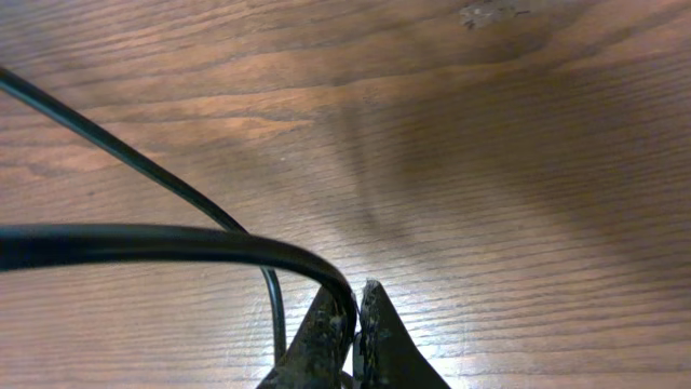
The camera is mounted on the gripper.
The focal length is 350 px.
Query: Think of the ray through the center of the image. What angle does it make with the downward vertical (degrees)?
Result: 9
